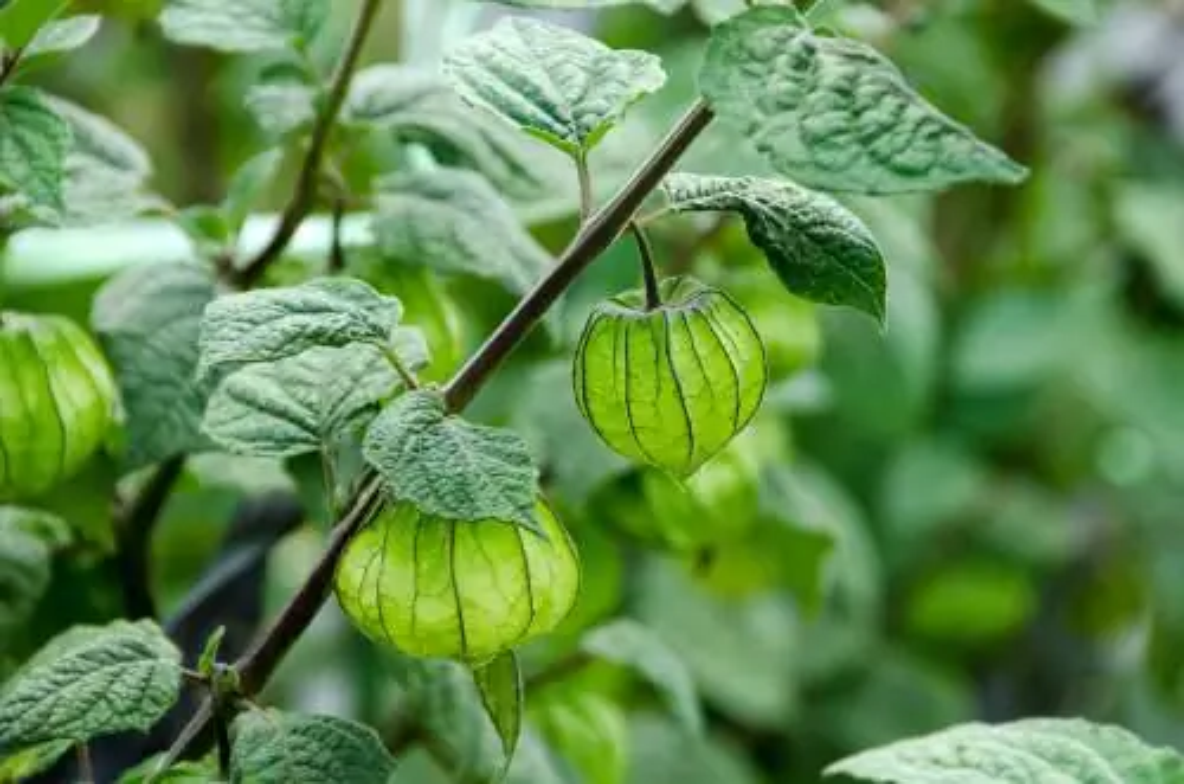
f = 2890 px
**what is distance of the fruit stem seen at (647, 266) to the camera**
Measured from the camera, the fruit stem seen at (647, 266) is 42.7 centimetres away.

